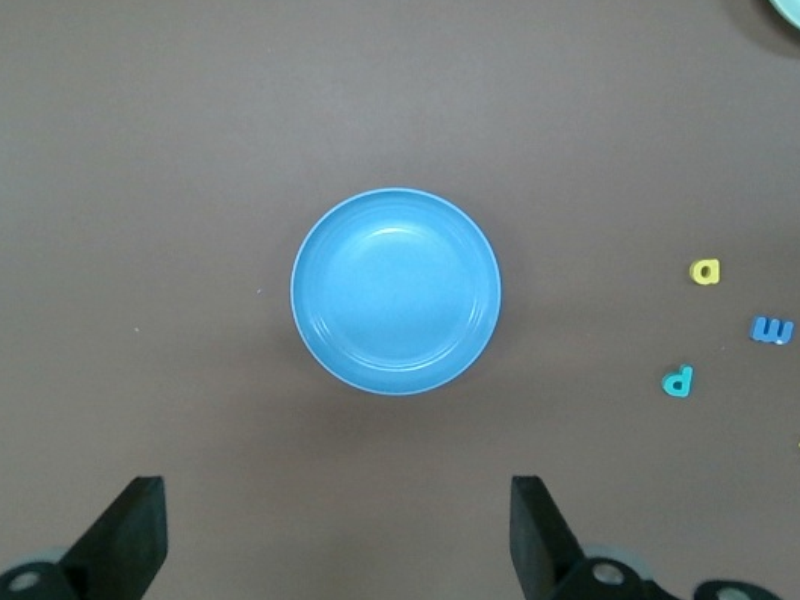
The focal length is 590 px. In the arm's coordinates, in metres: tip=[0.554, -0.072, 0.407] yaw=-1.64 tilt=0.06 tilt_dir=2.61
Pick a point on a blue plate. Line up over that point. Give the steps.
Blue plate: at (393, 275)
Where the gripper would land: (378, 271)
Error right in the picture ~ 0.015 m
Error up in the picture ~ -0.004 m
Picture right, in the arm's axes = (cos(yaw), sin(yaw)) = (cos(-1.64), sin(-1.64)) = (-0.069, -0.998)
Picture up, in the arm's axes = (-sin(yaw), cos(yaw)) = (0.998, -0.069)
Move = error right * picture right + error up * picture up = 0.015 * (-0.069, -0.998) + (-0.004) * (0.998, -0.069) = (-0.005, -0.015) m
New position = tip + move = (0.554, -0.072) + (-0.005, -0.015) = (0.549, -0.087) m
Length of the move = sqrt((-0.005)**2 + (-0.015)**2) = 0.016 m
Lined up before moving (within 0.02 m)? 0.016 < 0.02, so yes
